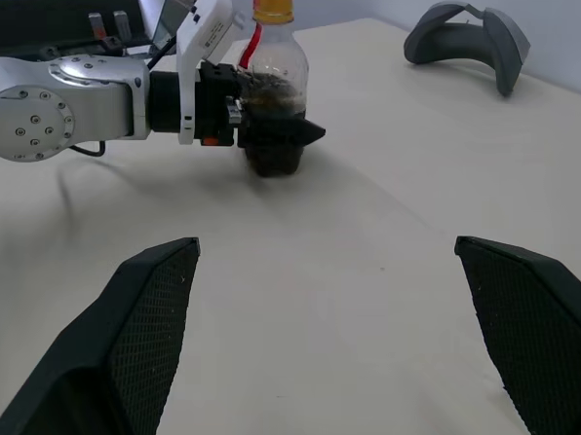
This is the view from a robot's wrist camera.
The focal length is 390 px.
**Next: the surface at (95, 249) or the surface at (535, 82), which is closer to the camera?**
surface at (95, 249)

**Please tell me the depth of the surface at (546, 393) as seen from the camera. (in meters) Just the number.**
0.069

**0.7 m — is the surface at (323, 176) closer than that to the camera? (yes/no)**
yes

**Say whether the surface at (328, 246) sits closer to the lens than the surface at (522, 74) does. (yes/no)**
yes

**Depth to the surface at (102, 233), please. (in meters) Just the number.**
0.316

